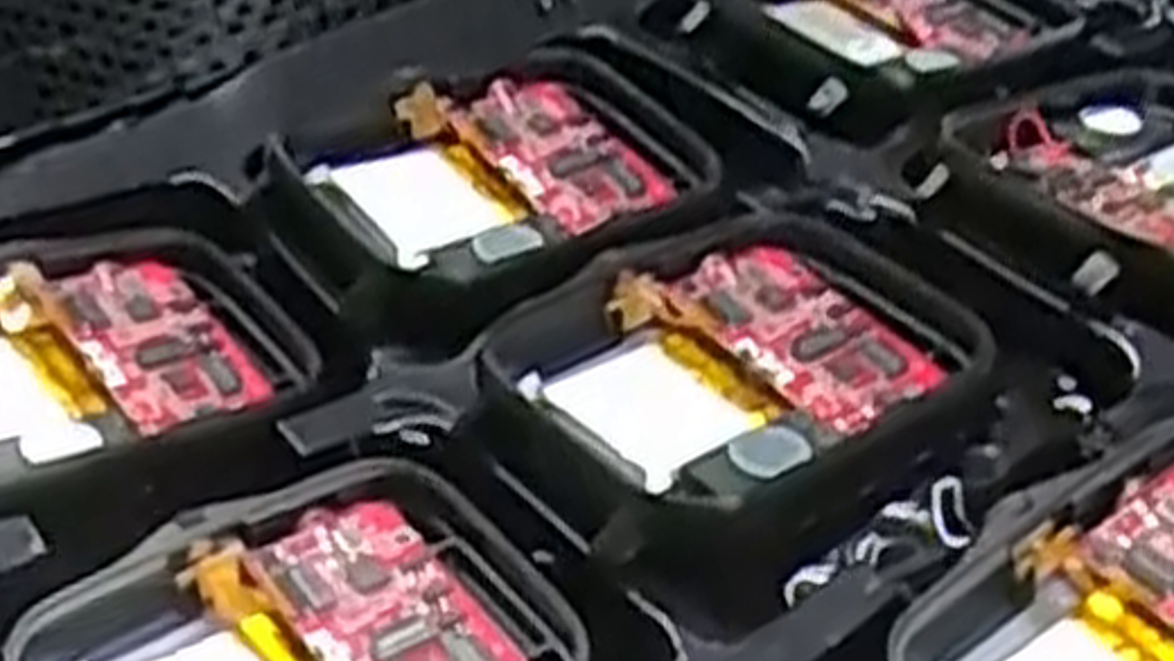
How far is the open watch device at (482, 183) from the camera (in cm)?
20.3
